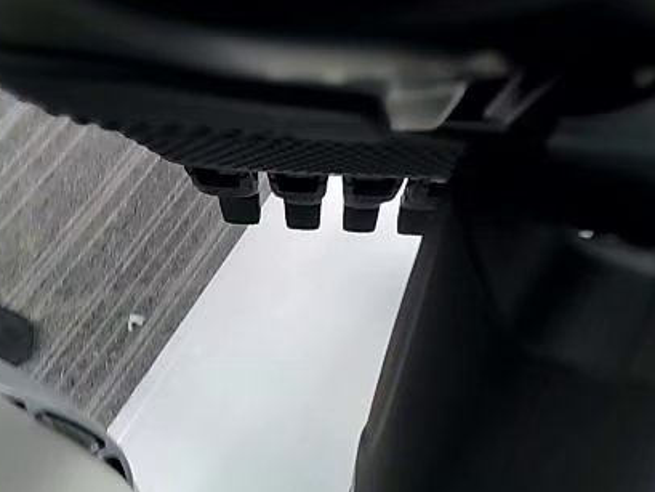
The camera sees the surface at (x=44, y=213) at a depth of 53.1cm.
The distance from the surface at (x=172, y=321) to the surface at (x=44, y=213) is 17.9cm.
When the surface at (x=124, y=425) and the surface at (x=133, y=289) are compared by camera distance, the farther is the surface at (x=133, y=289).
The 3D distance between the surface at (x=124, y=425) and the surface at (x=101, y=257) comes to 19.0cm.
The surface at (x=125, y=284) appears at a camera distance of 56.0cm.
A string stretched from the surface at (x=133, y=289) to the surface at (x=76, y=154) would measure 16.2cm.
